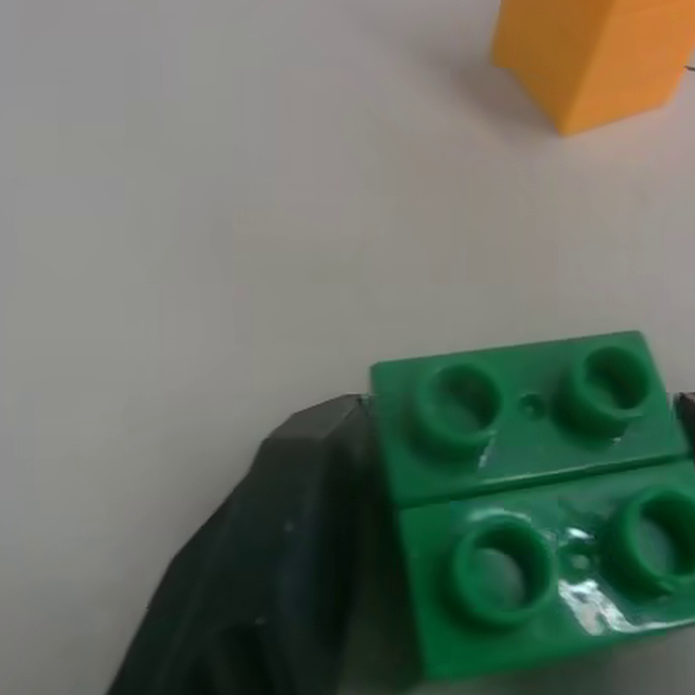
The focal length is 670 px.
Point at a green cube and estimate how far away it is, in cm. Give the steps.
Position in the image: (558, 497)
Edges: (558, 485), (588, 649)
Span in the image = sqrt((588 - 558)^2 + (649 - 485)^2) = 167 px
Actual span: about 1.9 cm
Depth = focal length * actual span / span in the image = 670 * 1.9 / 167 = 7.6 cm
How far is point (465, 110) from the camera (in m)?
0.141
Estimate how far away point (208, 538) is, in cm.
6.6
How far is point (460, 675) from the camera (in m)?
0.071
